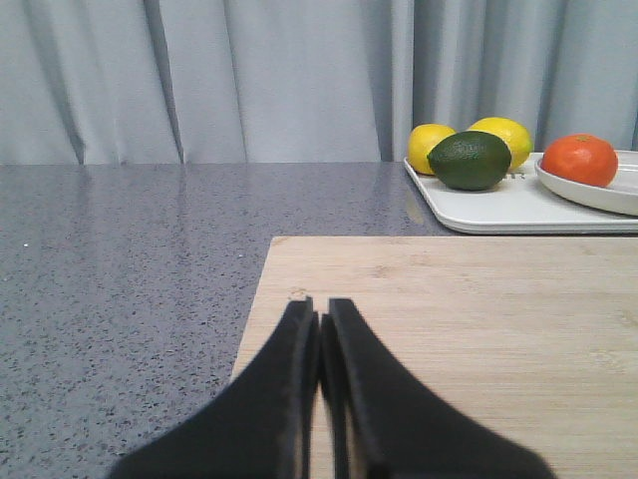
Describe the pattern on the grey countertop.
Fine speckles
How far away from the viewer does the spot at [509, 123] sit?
60.0 cm.
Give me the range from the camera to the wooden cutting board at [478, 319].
27.3 cm.
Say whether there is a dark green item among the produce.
Yes, there is a dark green item among the produce.
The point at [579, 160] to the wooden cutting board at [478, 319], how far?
30.8 cm.
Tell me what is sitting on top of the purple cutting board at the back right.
The board at the back right is white, not purple, and it has yellow and dark green produce on it.
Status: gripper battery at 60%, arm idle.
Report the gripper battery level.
60%
